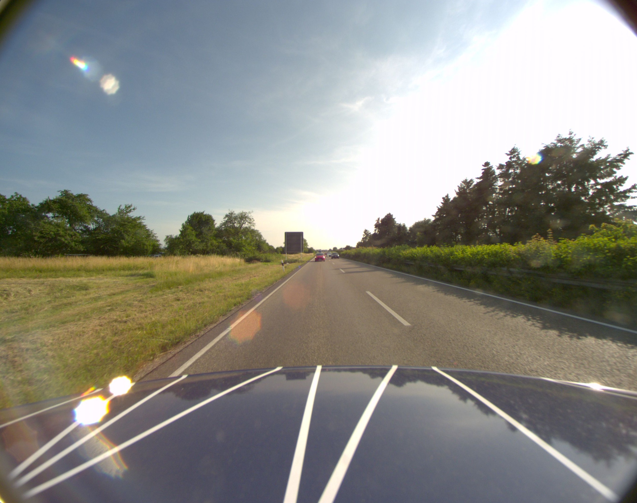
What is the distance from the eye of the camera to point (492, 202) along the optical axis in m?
35.8

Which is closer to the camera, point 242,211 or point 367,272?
point 367,272

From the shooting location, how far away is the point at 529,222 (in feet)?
95.0

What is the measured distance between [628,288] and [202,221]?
41655 millimetres

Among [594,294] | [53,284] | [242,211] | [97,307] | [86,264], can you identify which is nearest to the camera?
[594,294]

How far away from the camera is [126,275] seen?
50.2ft

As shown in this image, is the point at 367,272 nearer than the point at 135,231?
Yes

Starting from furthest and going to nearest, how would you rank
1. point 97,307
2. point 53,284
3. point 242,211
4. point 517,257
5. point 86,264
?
1. point 242,211
2. point 86,264
3. point 53,284
4. point 97,307
5. point 517,257

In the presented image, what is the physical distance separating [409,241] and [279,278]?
6986 centimetres

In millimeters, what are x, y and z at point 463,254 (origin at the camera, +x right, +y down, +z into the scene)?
(7155, 8, 11100)

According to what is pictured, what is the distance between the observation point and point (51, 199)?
38257 millimetres

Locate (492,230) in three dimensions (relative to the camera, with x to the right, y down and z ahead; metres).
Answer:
(25.97, -3.62, 33.67)

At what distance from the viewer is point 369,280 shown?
12.4 m

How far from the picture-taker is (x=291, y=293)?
9.34m

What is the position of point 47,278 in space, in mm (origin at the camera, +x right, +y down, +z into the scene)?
(-18495, 1691, 15166)

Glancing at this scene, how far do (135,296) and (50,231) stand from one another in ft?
112

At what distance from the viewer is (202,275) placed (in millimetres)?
14598

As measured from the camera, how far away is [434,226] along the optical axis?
4860 centimetres

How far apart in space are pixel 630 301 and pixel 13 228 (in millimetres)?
68212

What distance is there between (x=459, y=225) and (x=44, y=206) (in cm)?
7170

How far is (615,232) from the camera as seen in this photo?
7539mm

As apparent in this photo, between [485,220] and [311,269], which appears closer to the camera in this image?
[311,269]

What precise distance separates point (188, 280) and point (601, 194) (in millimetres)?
40877
